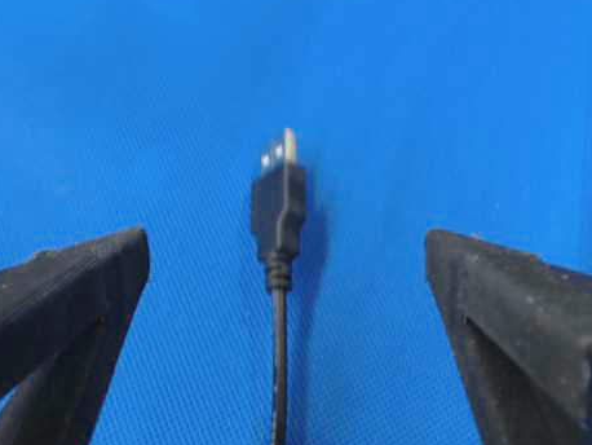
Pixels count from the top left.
(1) What's the camera depth reading for pixel [154, 366]?
(1) 9.9 cm
(2) 20.6 cm
Solution: (2) 20.6 cm
(2) Depth of pixel [529, 130] from the viewer?
(1) 5.3 cm
(2) 55.5 cm
(3) 11.6 cm
(4) 25.4 cm
Solution: (4) 25.4 cm
(3) Any idea how far pixel [3, 10] is from pixel [581, 211]?
(1) 13.4 cm
(2) 18.8 cm
Solution: (2) 18.8 cm
(4) Please tell me the depth of pixel [206, 207] as seen from the camera.
(1) 12.5 cm
(2) 23.2 cm
Solution: (2) 23.2 cm
(5) Please tell me the depth of pixel [335, 163] as seen from the camera.
(1) 44.5 cm
(2) 149.7 cm
(3) 81.6 cm
(4) 24.3 cm
Solution: (4) 24.3 cm
(6) depth of pixel [3, 10]
(1) 26.7 cm
(2) 55.8 cm
(3) 6.1 cm
(4) 12.8 cm
Solution: (1) 26.7 cm
(7) Estimate the camera's range to pixel [437, 206].
(1) 7.5 cm
(2) 13.4 cm
(3) 23.7 cm
Solution: (3) 23.7 cm
(8) What is the distance between the camera and pixel [581, 211]?
(1) 23.9 cm
(2) 39.7 cm
Solution: (1) 23.9 cm
